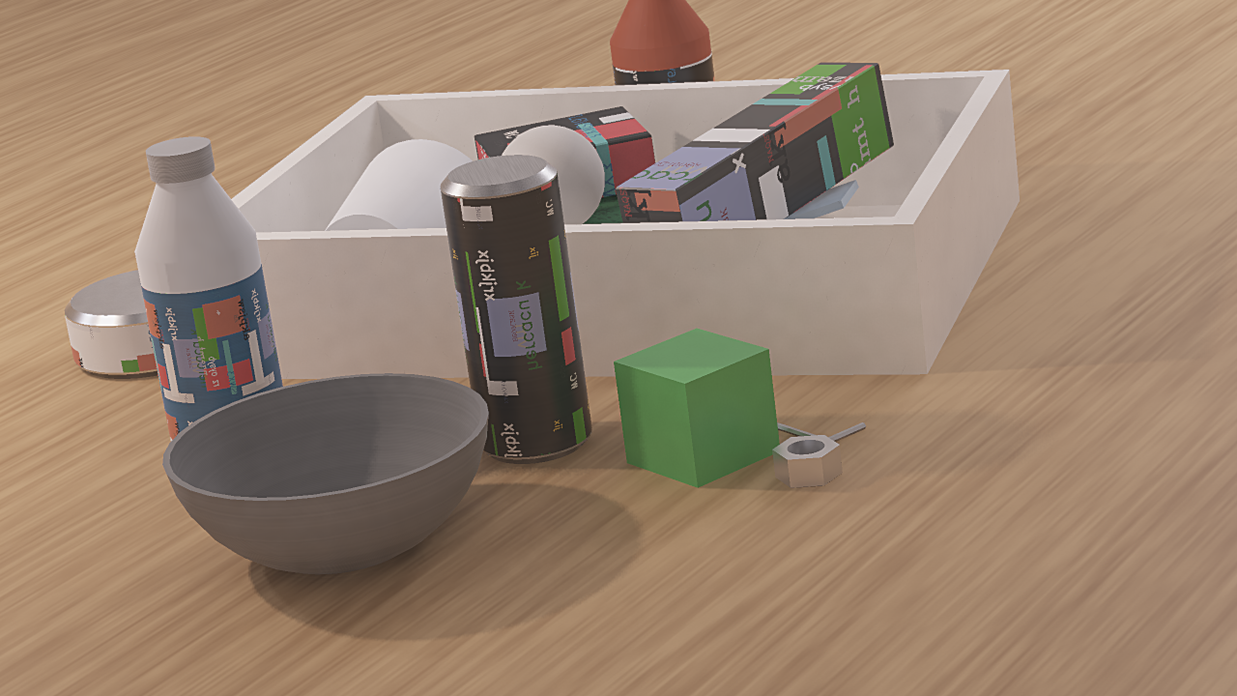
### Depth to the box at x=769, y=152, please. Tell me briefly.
146 centimeters from the camera.

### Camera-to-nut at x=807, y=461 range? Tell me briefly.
Roughly 125 centimeters.

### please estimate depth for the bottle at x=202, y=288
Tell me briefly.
132 centimeters.

